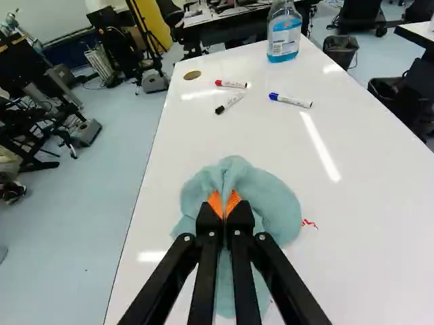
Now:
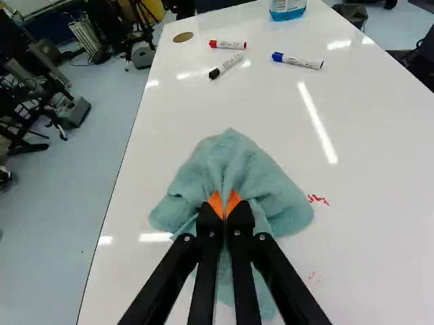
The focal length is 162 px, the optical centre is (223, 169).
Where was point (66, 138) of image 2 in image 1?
[76, 156]
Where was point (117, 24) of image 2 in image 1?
[130, 53]
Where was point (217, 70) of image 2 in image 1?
[222, 106]
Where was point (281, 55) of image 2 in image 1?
[277, 95]
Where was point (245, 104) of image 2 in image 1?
[246, 138]
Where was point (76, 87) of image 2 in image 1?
[89, 108]
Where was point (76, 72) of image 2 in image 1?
[89, 94]
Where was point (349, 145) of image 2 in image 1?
[335, 176]
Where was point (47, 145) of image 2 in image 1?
[58, 163]
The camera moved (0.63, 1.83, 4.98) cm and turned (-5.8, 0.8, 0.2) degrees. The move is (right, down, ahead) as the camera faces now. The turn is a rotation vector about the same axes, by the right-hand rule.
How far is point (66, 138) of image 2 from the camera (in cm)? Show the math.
In image 1: (76, 156)
Lens distortion: small
With the camera's turn undone = (76, 156) rotated by (5.8, -0.8, -0.2) degrees = (70, 140)
Disparity in x = 70 - 66 = 4 px, too small to triangulate
Depth by eye: about 169.3 cm
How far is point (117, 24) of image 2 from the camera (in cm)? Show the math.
In image 1: (130, 53)
Lens distortion: small
With the camera's turn undone = (130, 53) rotated by (5.8, -0.8, -0.2) degrees = (118, 25)
Disparity in x = 118 - 117 = 1 px, too small to triangulate
Depth by eye: about 237.0 cm
